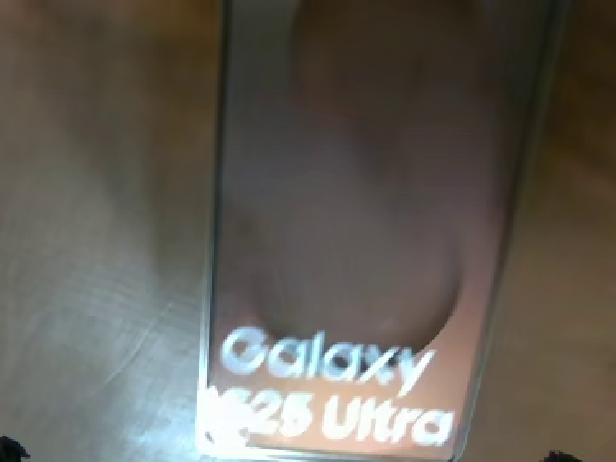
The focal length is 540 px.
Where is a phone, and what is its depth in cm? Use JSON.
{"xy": [383, 89], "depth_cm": 12.6}
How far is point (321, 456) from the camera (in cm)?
16.6
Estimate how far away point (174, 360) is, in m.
0.157
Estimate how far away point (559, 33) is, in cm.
13.2
